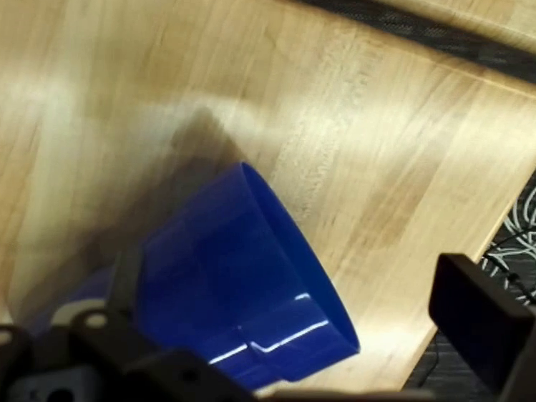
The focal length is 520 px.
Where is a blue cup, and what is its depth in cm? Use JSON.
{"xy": [238, 297], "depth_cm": 17.3}
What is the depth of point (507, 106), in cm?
24.5
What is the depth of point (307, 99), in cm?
23.5
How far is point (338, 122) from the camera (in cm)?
24.1
